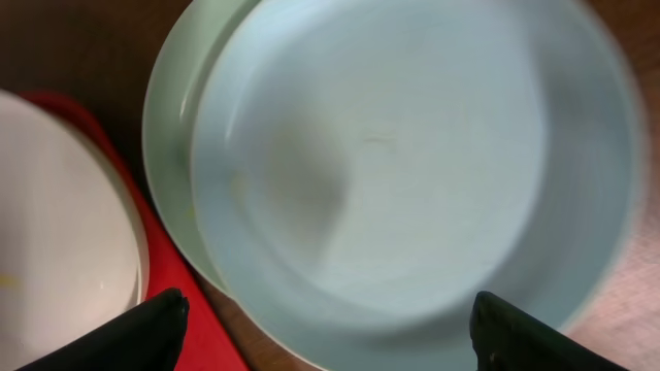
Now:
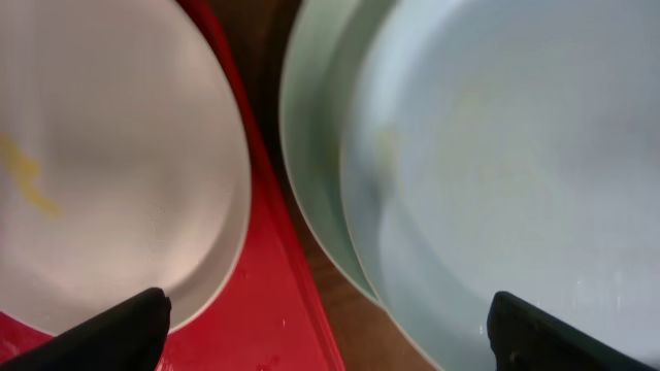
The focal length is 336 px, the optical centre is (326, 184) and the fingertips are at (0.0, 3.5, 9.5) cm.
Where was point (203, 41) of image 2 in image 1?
[72, 135]
